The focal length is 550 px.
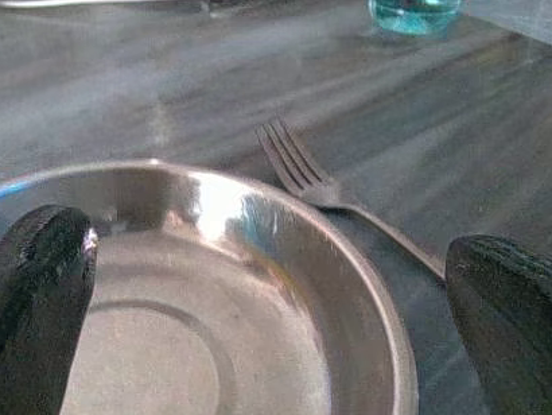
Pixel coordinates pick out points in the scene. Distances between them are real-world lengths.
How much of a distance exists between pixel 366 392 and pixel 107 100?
23.5 cm

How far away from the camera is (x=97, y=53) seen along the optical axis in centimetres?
36.9

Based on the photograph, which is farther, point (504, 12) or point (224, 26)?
point (504, 12)

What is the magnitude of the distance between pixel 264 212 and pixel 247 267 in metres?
0.021

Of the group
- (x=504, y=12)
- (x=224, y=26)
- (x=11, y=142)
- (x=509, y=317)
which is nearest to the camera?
(x=509, y=317)

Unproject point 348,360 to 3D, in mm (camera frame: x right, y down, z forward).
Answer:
(21, 46, 164)

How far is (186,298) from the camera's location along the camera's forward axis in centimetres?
19.1

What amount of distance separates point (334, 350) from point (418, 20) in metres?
0.334

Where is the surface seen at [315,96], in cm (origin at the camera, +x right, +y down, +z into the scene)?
(2.4, -6.8, 33.6)

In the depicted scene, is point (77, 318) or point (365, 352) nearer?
point (77, 318)

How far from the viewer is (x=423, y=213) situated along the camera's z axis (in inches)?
9.78

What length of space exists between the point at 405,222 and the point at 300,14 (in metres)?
0.276

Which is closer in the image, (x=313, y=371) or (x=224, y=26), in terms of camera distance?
(x=313, y=371)

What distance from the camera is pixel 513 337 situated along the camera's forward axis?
0.082m

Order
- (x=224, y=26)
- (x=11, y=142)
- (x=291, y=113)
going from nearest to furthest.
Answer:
(x=11, y=142) < (x=291, y=113) < (x=224, y=26)

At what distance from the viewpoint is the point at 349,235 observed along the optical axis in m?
0.231

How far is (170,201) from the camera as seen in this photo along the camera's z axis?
0.676 ft

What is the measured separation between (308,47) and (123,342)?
285mm

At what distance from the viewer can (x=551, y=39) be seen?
17.50 inches

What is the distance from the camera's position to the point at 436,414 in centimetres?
17.0

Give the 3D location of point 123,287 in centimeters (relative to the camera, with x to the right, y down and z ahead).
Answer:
(-5.5, 2.9, 19.2)

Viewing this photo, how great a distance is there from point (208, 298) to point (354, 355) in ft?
0.186

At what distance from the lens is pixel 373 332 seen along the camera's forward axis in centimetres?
15.8
